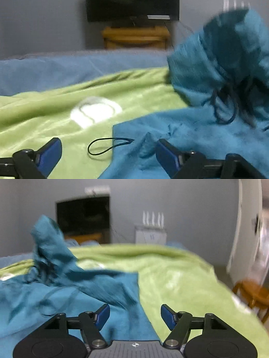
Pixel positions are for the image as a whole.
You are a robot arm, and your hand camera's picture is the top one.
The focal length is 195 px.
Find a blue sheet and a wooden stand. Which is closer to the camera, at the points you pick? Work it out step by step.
Blue sheet: pixel (26, 73), depth ≈ 53.7 cm
Wooden stand: pixel (136, 37), depth ≈ 149.6 cm
Compare the depths: 53.7 < 149.6
Closer to the camera: blue sheet
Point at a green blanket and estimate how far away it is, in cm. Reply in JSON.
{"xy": [13, 124], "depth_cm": 35.6}
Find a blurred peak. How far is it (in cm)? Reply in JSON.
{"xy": [233, 47], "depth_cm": 35.3}
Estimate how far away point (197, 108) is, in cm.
33.2
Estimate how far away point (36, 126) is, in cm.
35.3
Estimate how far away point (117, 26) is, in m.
1.67
